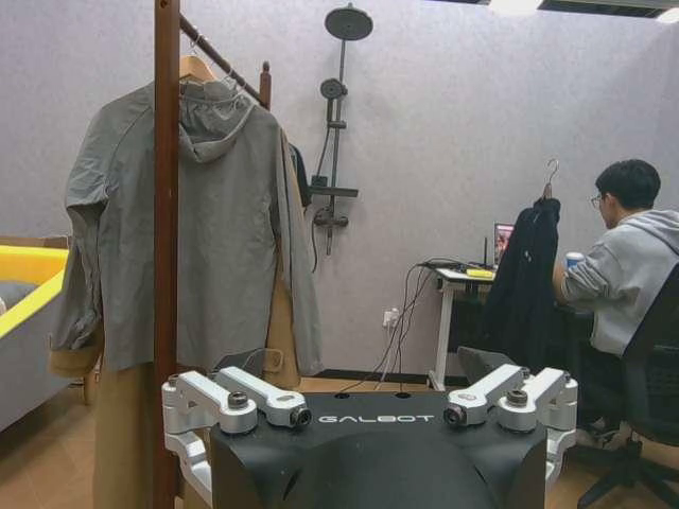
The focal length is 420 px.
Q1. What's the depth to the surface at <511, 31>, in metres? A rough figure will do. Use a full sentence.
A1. Along the camera's viewing axis, the surface at <511, 31> is 2.3 m out.

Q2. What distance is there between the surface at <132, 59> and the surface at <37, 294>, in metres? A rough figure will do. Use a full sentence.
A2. The surface at <37, 294> lies at a distance from the surface at <132, 59> of about 1.4 m.

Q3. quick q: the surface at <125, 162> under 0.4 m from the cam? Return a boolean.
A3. false

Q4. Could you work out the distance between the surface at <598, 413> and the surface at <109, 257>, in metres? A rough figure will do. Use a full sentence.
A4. In the real scene, the surface at <598, 413> and the surface at <109, 257> are separated by 1.8 m, point to point.

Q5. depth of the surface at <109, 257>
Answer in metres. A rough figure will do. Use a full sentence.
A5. The photo places the surface at <109, 257> at a depth of 1.0 m.

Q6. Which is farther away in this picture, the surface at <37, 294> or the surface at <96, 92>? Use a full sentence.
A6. Between the surface at <96, 92> and the surface at <37, 294>, the one that lies farther from the camera is the surface at <96, 92>.

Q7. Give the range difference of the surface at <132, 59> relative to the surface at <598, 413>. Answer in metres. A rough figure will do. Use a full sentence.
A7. Relative to the surface at <598, 413>, the surface at <132, 59> is further back by 0.7 m.

